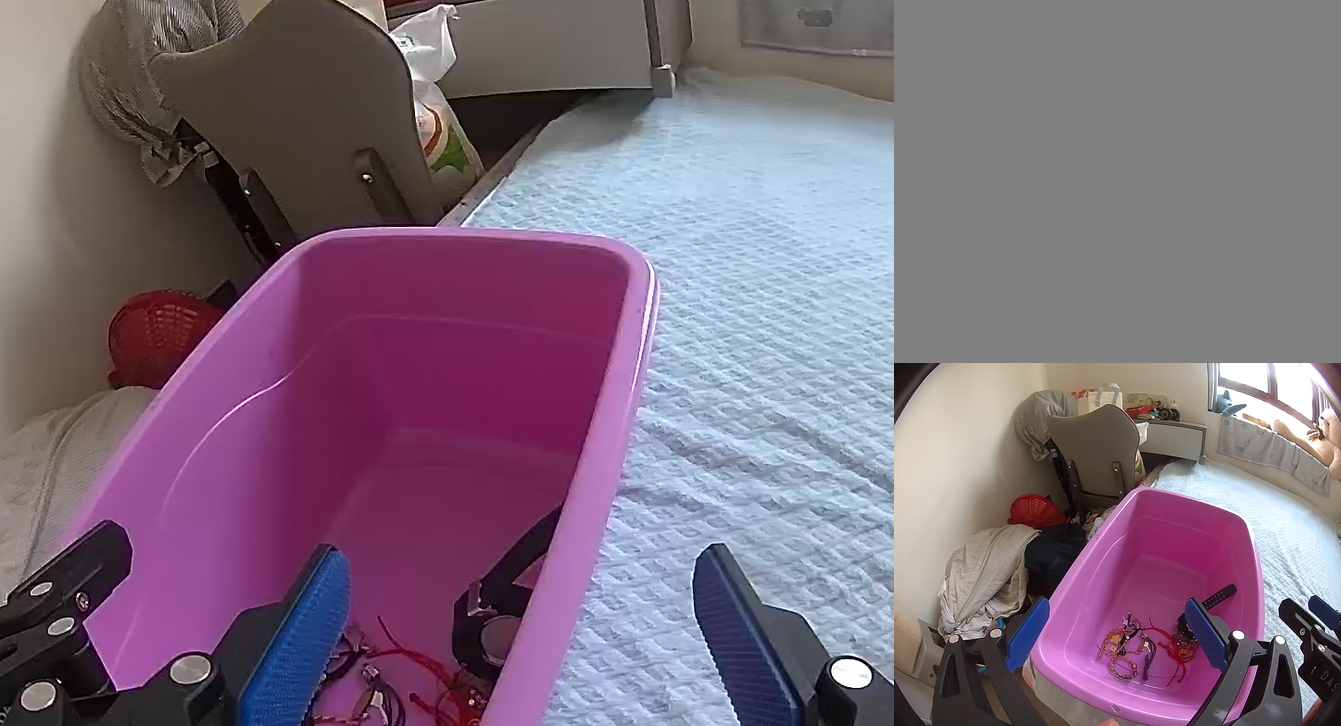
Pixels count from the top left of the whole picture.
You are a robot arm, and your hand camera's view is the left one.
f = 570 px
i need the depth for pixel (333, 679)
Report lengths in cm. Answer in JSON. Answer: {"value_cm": 34.1}
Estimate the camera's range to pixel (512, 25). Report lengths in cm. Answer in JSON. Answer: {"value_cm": 83.0}
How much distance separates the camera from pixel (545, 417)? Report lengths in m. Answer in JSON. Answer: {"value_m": 0.407}
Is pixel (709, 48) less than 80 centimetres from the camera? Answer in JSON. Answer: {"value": false}
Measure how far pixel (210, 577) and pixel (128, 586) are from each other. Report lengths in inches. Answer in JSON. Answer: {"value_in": 2.6}
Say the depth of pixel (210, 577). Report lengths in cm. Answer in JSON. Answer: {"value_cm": 32.9}
